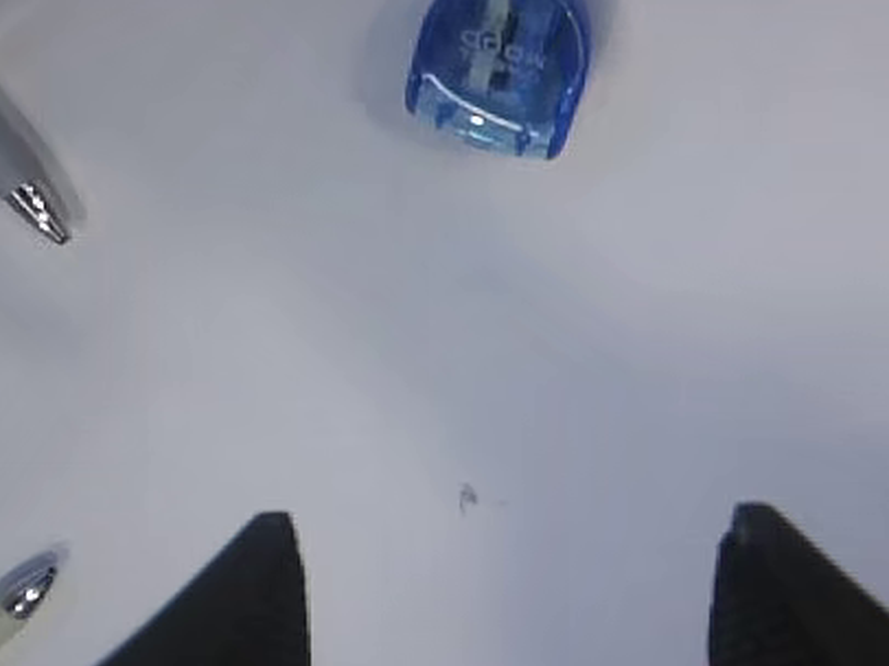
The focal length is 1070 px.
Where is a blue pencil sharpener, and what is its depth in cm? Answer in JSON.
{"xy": [502, 55], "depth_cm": 22.2}
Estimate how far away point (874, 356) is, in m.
0.257
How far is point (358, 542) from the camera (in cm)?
28.9
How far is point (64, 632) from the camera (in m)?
0.307
